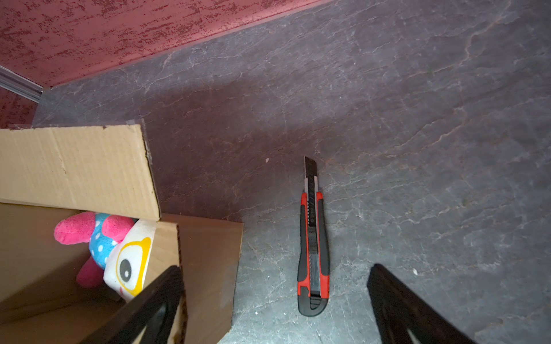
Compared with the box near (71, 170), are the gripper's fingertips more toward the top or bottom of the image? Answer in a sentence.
The gripper's fingertips are nearer the bottom of the image than the box near (71, 170).
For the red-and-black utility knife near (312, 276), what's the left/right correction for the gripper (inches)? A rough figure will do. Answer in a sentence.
The arm's lateral step to align the jaws with the red-and-black utility knife is 2 inches right.
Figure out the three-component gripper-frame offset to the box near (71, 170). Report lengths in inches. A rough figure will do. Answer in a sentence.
Getting the fingertips onto the box requires moving 7 inches left, 0 inches up and 3 inches forward.
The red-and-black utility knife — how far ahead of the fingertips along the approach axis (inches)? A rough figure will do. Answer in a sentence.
The along-axis distance from the fingertips to the red-and-black utility knife works out to 4 inches.
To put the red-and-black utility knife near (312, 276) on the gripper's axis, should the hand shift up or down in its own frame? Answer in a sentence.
For pointing at the red-and-black utility knife near (312, 276), the required vertical shift in the gripper's own frame is down.
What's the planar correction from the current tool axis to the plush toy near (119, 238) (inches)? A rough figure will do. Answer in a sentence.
The sideways and vertical offset from the gripper's axis to the plush toy near (119, 238) is 7 inches left and 4 inches down.
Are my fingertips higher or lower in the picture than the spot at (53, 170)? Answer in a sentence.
The fingertips are lower in the picture.
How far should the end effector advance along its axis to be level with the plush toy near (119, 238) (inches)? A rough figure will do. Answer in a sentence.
Along the gripper's pointing direction, the plush toy near (119, 238) lies ahead of the fingertips by 4 inches.
